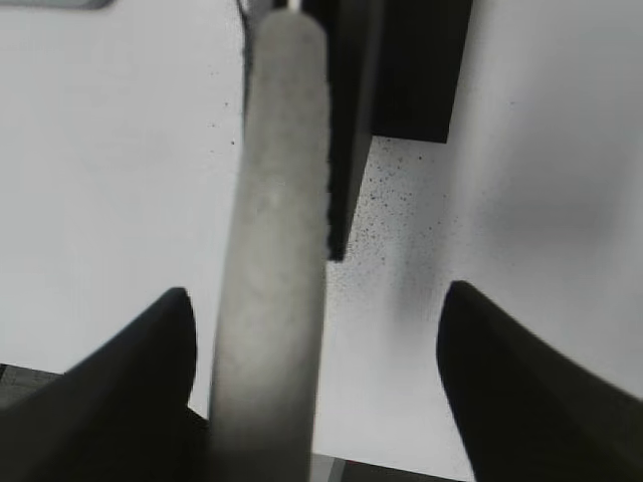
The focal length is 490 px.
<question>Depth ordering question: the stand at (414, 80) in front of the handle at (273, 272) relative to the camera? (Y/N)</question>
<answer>N.</answer>
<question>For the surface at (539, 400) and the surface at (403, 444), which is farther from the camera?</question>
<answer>The surface at (403, 444).</answer>
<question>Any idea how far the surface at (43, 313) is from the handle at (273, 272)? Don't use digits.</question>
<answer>Twenty-five centimetres.</answer>
